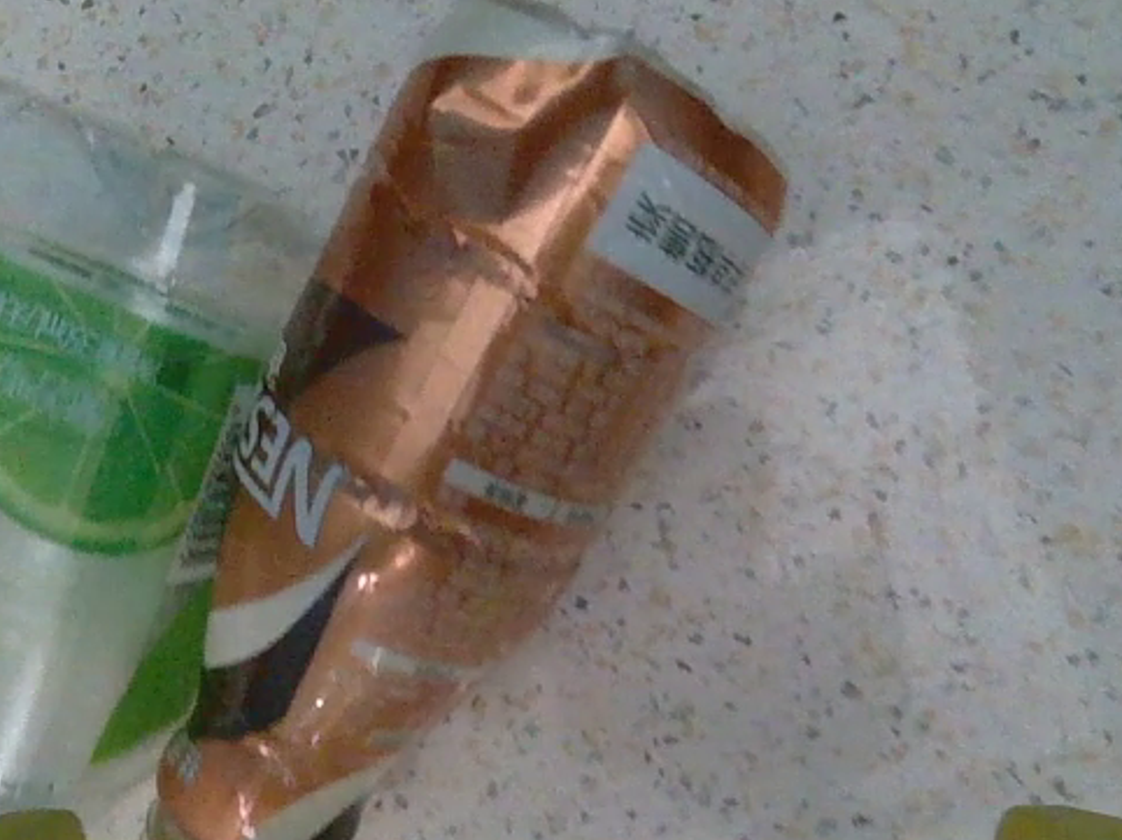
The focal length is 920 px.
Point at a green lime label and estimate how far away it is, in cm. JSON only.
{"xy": [87, 408], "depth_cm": 13.0}
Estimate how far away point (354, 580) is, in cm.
12.5
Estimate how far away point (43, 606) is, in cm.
13.4
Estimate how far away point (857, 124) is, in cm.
16.1
